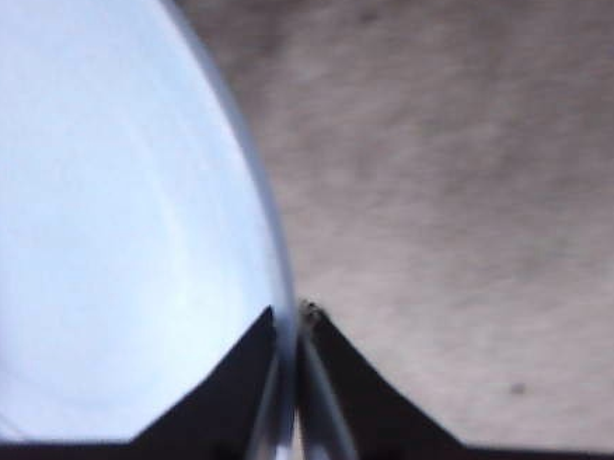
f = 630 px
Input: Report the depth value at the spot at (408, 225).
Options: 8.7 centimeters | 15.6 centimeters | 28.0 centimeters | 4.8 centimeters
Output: 28.0 centimeters
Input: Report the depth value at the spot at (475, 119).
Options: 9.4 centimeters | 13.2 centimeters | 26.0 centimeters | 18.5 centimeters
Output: 26.0 centimeters
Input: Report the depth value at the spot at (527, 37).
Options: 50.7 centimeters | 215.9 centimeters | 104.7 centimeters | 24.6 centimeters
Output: 24.6 centimeters
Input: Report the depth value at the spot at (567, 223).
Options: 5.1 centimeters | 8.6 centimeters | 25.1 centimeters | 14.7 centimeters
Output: 25.1 centimeters
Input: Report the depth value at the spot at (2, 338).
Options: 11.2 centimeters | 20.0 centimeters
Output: 20.0 centimeters
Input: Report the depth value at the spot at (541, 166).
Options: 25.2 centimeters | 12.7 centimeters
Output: 25.2 centimeters
